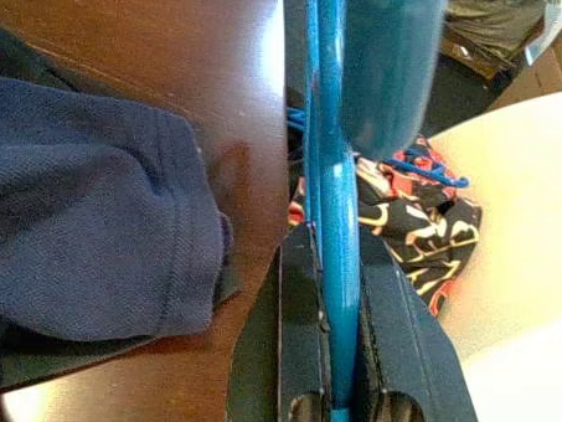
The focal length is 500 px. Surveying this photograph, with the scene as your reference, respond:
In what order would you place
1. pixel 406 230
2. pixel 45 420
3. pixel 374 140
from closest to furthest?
pixel 374 140 → pixel 45 420 → pixel 406 230

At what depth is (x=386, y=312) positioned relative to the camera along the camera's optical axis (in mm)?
78

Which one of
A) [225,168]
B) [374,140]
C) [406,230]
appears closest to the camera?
[374,140]

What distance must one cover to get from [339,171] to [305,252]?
17mm

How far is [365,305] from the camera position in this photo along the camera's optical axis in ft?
0.258

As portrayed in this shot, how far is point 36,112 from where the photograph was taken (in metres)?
0.188

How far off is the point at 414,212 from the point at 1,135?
1.182 ft

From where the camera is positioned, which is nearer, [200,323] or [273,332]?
[273,332]

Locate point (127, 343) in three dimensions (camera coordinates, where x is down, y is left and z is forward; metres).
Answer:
(0.050, 0.059, 0.198)

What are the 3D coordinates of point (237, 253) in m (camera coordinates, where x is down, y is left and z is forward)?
(0.020, 0.020, 0.237)

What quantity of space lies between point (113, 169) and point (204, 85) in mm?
115

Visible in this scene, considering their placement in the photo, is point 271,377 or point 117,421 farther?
point 117,421

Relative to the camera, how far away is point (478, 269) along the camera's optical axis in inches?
18.27

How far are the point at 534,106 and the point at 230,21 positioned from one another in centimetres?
34.2

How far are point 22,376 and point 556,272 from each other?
14.20 inches

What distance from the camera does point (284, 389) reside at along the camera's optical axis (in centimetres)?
6.8

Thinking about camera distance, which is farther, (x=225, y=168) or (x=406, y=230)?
(x=406, y=230)

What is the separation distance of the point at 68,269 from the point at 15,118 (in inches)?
2.29

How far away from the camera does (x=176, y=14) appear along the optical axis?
1.027 ft

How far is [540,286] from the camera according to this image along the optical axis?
389mm

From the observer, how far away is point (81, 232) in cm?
18.0

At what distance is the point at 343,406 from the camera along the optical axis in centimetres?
7.9

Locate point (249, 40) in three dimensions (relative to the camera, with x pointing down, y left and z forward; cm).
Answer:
(-11.2, 2.1, 32.4)
